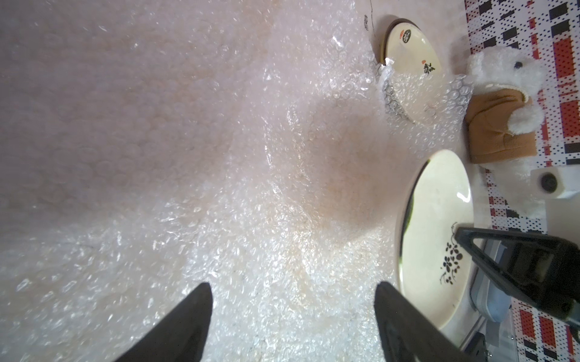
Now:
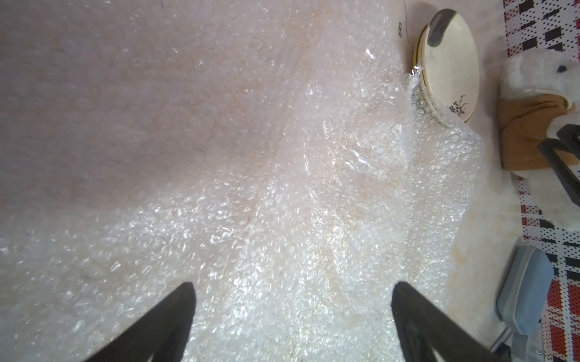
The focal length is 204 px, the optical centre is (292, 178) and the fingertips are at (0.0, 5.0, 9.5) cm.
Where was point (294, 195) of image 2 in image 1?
[253, 190]
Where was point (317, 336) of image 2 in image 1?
[285, 344]
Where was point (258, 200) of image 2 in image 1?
[211, 197]
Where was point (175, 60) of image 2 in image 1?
[104, 40]
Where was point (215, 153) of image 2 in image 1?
[157, 147]
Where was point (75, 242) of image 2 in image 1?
out of view
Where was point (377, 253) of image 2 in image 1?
[350, 251]
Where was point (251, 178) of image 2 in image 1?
[201, 174]
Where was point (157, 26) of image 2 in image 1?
[79, 0]
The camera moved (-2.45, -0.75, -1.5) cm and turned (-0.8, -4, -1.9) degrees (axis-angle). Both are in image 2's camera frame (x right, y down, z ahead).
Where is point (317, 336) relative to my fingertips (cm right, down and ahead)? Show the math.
Same point in image 1: (285, 344)
Lens distortion: small
Corrected for the turn = (285, 344) rotated by (0.8, 4, 1.9) degrees = (294, 339)
Shift in x = 294 - 317 = -23 px
Pixels from centre = 294 - 292 = 2 px
Depth = (focal length * move right - pixels from centre * move ahead) / shift = (204 * (-2.45) - 2 * (-1.5)) / (-23) = (-499.8 - (-3)) / (-23) = -496.8 / (-23) = 21.6 cm
Right of the camera ~ 2.6 cm
Down from the camera ~ 15.7 cm
From the fingertips = (right, down, depth) - fingertips = (2.6, 15.7, 21.6) - (0.0, 5.0, 9.5) = (2.6, 10.7, 12.1) cm
If I closed now, would that point be between the fingertips? no
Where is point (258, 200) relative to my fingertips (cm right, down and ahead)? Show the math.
Same point in image 1: (211, 197)
Lens distortion: small
Corrected for the turn = (211, 197) rotated by (0.8, 4, 1.9) degrees = (227, 191)
Shift in x = 227 - 258 = -31 px
Pixels from centre = 227 - 292 = -65 px
Depth = (focal length * move right - pixels from centre * move ahead) / shift = (204 * (-2.45) - (-65) * (-1.5)) / (-31) = (-499.8 - 97.5) / (-31) = -597.3 / (-31) = 19.3 cm
Right of the camera ~ -3.2 cm
Down from the camera ~ 1.9 cm
From the fingertips = (right, down, depth) - fingertips = (-3.2, 1.9, 19.3) - (0.0, 5.0, 9.5) = (-3.2, -3.1, 9.8) cm
If I closed now, would that point be between the fingertips? no
